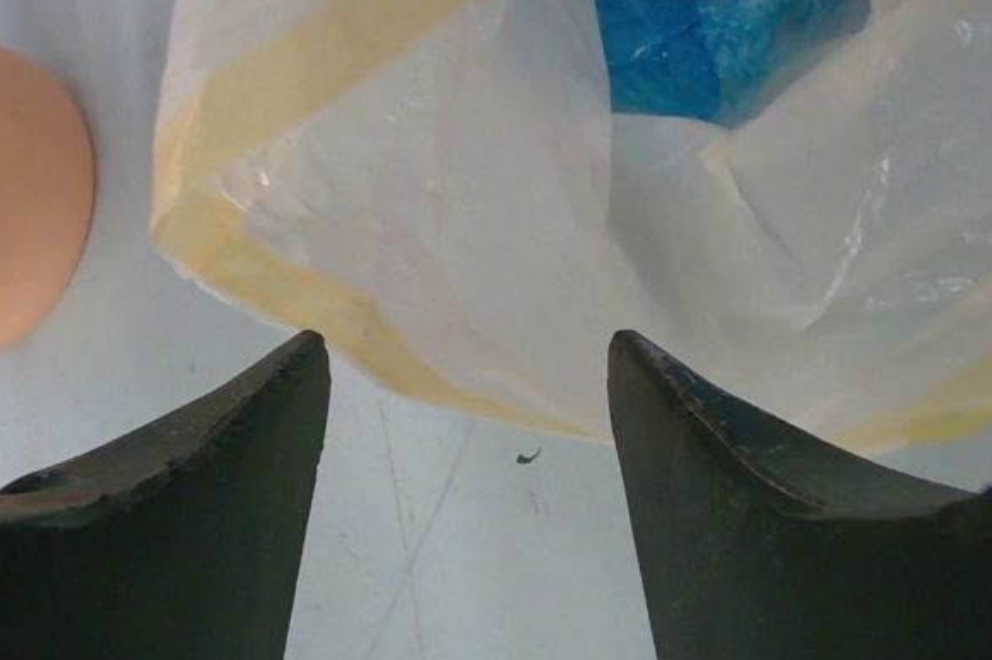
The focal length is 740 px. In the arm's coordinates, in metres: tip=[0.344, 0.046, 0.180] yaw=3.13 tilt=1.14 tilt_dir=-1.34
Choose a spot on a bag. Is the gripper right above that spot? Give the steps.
Bag: pixel (917, 188)
Going straight down, the gripper lands at: (657, 370)
Gap right in the image ≈ 0.094 m
Gap up in the image ≈ 0.055 m
Image right, in the arm's axes = (cos(yaw), sin(yaw)) = (cos(3.13), sin(3.13)) = (-1.000, 0.012)
Image up, in the arm's axes = (-sin(yaw), cos(yaw)) = (-0.012, -1.000)
Move = gap right × image right + gap up × image up = 0.094 × (-1.000, 0.012) + 0.055 × (-0.012, -1.000) = (-0.095, -0.054) m
Goal = tip + move = (0.344, 0.046) + (-0.095, -0.054) = (0.249, -0.008) m
Length of the move = √((-0.095)² + (-0.054)²) = 0.109 m
Lined up (within 0.02 m)? 0.109 ≥ 0.02, so no
